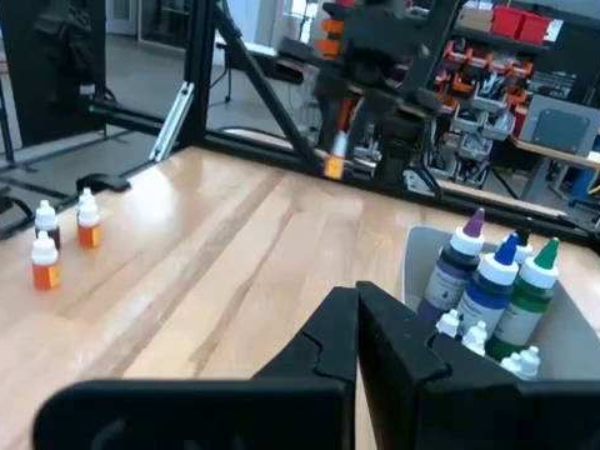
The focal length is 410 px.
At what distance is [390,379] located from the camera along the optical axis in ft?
0.235

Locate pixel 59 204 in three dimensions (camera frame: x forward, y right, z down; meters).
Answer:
(0.467, -0.273, -0.023)

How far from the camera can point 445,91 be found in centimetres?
205.5

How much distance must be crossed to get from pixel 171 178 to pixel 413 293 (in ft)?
1.235

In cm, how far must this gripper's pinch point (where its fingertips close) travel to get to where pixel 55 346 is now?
26.6

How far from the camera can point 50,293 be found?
334 mm

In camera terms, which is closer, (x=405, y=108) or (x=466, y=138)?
(x=405, y=108)

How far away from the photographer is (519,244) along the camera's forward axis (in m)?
0.342

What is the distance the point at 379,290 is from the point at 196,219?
1.387 ft

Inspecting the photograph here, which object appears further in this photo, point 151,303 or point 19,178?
point 19,178

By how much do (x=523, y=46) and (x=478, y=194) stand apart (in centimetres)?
154.5

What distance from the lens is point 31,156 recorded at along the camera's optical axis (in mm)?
2585

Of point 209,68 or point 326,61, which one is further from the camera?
point 209,68

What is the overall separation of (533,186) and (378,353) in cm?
273.1

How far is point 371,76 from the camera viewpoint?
41.1 centimetres

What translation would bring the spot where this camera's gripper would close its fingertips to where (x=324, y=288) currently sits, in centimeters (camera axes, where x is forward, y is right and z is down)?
(30.5, 1.1, 4.6)

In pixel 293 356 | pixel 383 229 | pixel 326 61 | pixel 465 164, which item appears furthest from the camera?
pixel 465 164

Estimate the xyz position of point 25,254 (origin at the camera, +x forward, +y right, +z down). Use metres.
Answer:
(0.373, -0.248, 0.027)

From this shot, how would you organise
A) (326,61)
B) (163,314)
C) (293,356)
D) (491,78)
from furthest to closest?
(491,78), (326,61), (163,314), (293,356)

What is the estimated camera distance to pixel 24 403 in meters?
0.247

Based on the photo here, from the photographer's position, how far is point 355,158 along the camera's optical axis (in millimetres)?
793

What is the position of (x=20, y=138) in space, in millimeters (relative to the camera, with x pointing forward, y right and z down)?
(2557, -1733, -539)

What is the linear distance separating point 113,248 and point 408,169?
0.504 meters

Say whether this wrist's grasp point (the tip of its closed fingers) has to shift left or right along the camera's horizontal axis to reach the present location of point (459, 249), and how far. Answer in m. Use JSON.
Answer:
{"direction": "right", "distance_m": 0.126}

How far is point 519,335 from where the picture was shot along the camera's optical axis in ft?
1.109

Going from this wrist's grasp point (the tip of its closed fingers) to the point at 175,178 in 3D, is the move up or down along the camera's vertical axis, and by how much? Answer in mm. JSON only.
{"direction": "up", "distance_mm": 87}

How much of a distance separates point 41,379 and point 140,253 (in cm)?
16.2
